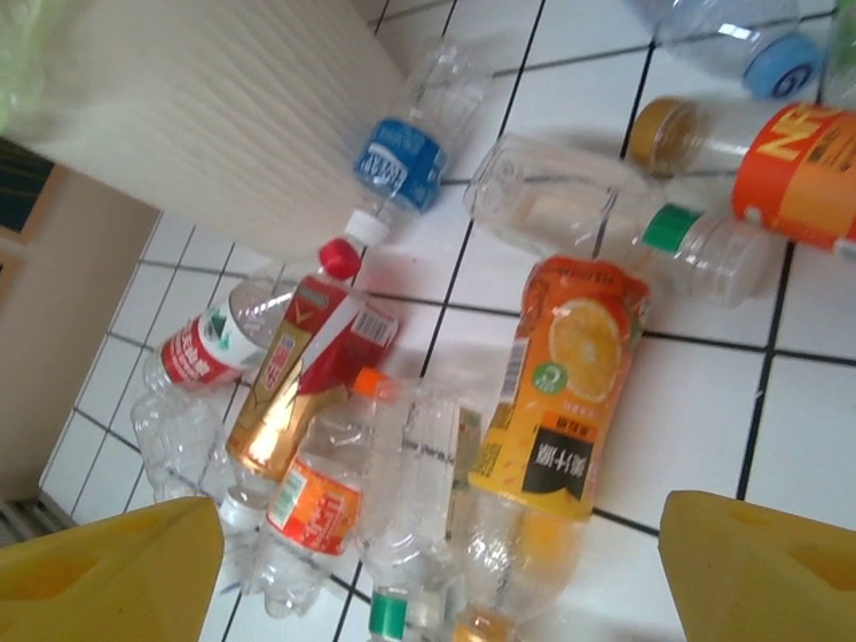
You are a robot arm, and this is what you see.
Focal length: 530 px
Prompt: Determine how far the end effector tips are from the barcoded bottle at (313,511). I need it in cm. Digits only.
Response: 24.2

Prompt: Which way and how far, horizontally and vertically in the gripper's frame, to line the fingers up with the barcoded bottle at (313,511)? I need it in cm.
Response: left: 7.0, then down: 16.5

